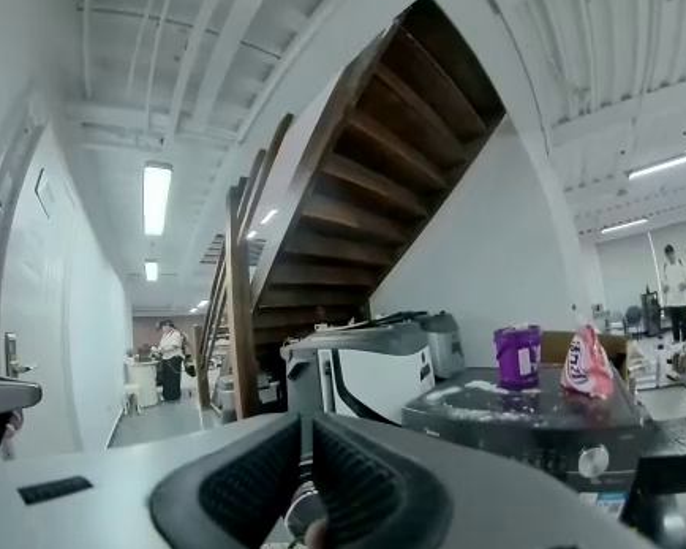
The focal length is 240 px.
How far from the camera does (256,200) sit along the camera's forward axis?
158.4cm

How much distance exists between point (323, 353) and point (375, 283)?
1.449 meters

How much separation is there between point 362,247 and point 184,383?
384.0 centimetres

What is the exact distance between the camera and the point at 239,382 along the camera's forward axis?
149.4cm

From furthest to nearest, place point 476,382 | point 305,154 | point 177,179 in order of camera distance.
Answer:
point 177,179 > point 305,154 > point 476,382

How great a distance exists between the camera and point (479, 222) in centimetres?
172.2

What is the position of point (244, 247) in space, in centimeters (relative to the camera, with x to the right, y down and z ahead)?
(-78.2, -22.8, 178.7)

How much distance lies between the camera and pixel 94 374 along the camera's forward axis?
138.1cm

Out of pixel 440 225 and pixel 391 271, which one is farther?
pixel 391 271

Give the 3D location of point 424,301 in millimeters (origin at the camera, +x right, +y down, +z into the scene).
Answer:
(705, 222, 2012)

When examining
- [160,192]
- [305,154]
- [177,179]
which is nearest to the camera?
[305,154]

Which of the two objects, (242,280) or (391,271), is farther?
(391,271)

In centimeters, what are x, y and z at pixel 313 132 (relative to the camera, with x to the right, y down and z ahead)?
(-14.1, -77.8, 120.2)

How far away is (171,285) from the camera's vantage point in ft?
12.484

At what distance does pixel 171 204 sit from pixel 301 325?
1.966 meters

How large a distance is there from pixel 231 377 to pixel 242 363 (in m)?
0.538

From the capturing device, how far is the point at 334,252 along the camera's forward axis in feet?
5.764

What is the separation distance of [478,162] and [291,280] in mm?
1725

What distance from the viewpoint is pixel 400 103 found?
1180 millimetres

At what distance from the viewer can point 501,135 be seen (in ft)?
5.188

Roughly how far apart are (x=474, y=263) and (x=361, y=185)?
104.1cm

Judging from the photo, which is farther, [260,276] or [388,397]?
[260,276]

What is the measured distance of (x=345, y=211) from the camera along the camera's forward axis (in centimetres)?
158.7
